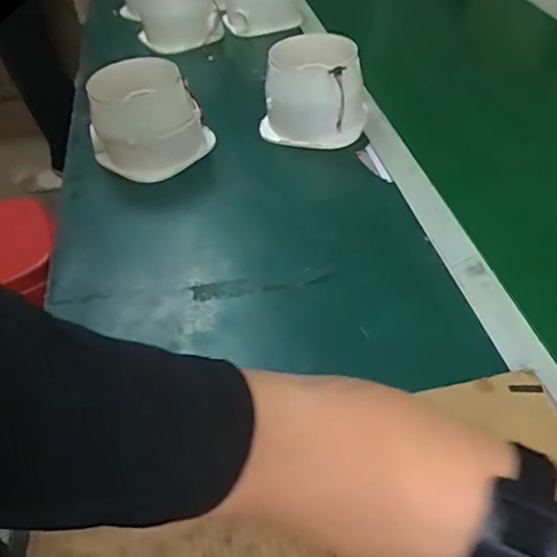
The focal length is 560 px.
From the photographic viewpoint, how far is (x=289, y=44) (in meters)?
0.742

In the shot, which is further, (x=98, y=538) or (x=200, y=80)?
(x=200, y=80)

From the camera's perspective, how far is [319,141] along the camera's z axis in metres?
0.753

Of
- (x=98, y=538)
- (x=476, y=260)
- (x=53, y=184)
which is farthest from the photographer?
(x=53, y=184)

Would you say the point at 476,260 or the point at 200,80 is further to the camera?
the point at 200,80

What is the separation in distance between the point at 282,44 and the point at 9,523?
2.138 ft

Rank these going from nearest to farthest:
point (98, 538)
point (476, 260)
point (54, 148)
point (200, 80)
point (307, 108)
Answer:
1. point (98, 538)
2. point (476, 260)
3. point (307, 108)
4. point (200, 80)
5. point (54, 148)

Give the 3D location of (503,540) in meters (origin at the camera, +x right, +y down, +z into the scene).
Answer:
(0.097, 0.113, 0.244)

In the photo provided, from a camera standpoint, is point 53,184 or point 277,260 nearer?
point 277,260

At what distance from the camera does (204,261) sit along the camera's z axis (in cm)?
60.5

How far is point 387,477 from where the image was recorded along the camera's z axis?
26.4 cm

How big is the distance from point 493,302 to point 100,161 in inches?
21.03

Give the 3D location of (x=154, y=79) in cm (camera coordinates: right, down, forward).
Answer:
(-16.6, -26.8, 75.8)

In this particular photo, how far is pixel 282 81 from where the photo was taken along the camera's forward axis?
737 millimetres

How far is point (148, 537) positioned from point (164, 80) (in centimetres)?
57.0

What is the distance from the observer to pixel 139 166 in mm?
744

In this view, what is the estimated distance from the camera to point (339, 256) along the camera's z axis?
574 millimetres

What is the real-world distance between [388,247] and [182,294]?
216 millimetres

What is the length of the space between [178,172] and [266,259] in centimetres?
24.6

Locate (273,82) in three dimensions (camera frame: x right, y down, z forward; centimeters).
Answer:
(-0.6, -25.9, 74.5)

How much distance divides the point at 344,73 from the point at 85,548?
570mm

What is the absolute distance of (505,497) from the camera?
253 mm

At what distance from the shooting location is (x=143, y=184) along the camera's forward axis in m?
0.738
